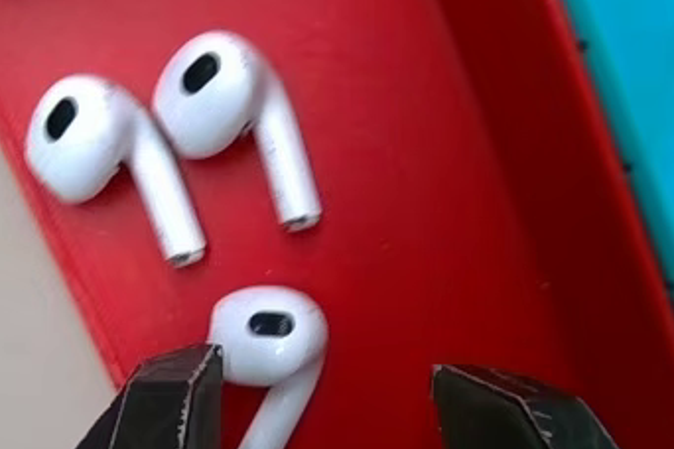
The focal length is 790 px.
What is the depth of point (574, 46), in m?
0.101
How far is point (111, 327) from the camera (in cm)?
12.0
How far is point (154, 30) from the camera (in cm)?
12.2
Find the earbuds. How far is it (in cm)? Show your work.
Location: (263, 353)
Edges: (260, 285), (286, 443)
Span in pixels = √((286 − 260)² + (443 − 285)²) = 160 px
Physical span ≈ 2.4 cm
Distance from the camera = focal length × physical span ÷ span in pixels = 790 × 2.4 ÷ 160 = 11.8 cm
